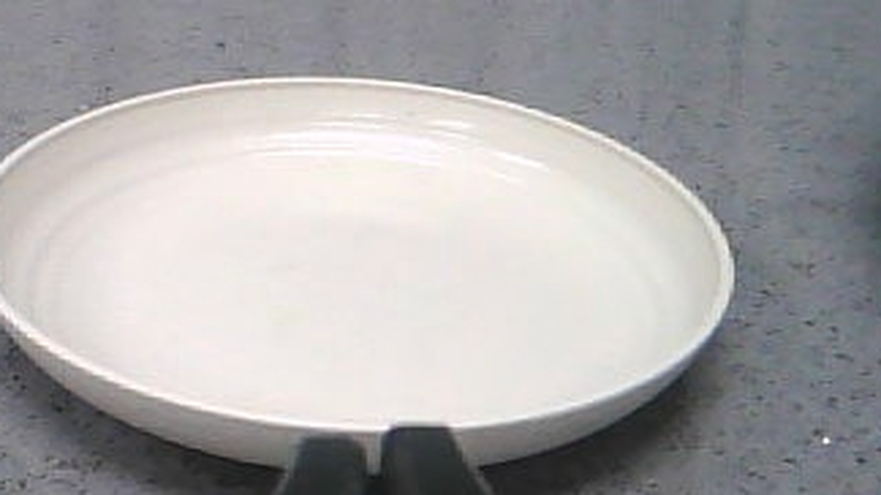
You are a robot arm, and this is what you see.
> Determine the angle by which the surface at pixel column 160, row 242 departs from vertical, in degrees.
85
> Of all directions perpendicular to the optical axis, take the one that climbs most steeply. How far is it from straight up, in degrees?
28
